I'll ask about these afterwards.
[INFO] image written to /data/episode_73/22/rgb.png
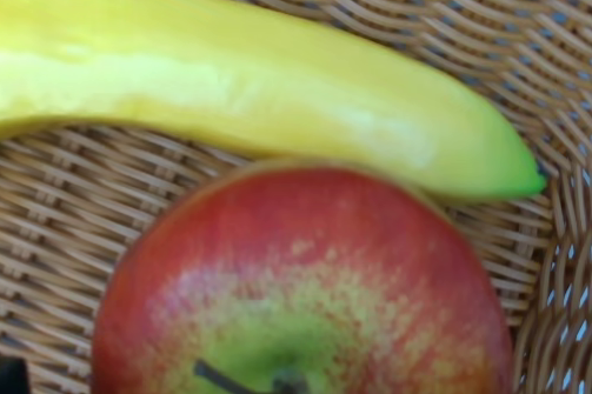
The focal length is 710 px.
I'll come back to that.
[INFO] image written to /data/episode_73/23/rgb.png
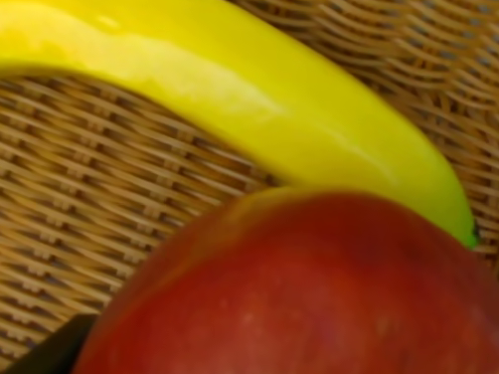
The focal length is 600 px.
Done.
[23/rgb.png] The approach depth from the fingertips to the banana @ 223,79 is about 2 inches.
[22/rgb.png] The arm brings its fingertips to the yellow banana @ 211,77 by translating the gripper 1 inch to the left, 2 inches up and 2 inches forward.
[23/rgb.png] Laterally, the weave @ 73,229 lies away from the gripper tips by 3 inches to the left.
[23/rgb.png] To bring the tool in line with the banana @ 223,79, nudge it left.
